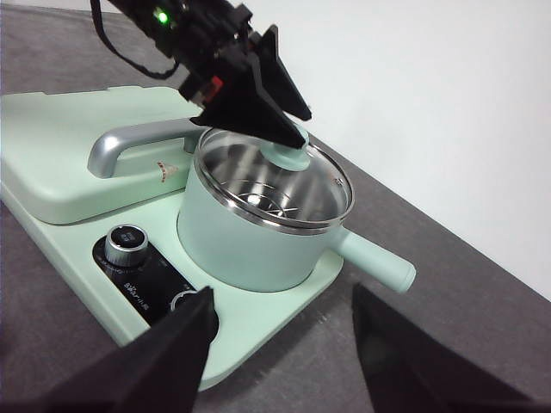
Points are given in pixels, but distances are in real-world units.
**Kindly provide the distance between pixel (442,309) and pixel (473,52). Round it. Don't use digits.**
Forty centimetres

**How far from the camera would you say pixel (314,290) is? Round it. Don't use digits.**
Thirty-nine centimetres

**Please estimate how far pixel (218,79) lies from pixel (154,354). Round it. Don't use digits.**
Twenty-five centimetres

**Please report the distance between the lens and pixel (154,354). Round it. Don't use digits.**
Eight centimetres

**Tell me the distance from the viewpoint to pixel (218,79). Round it. Don't use digits.**
Twenty-nine centimetres

**Compare pixel (442,309) with pixel (473,52): which one is closer to the camera?**
Pixel (442,309)

**Estimate the distance between the camera and pixel (106,222). Round it. Don't use digits.**
Thirty-six centimetres

**Tell me the distance from the viewpoint to pixel (470,129). Round it. Don't use digits.**
Sixty-five centimetres

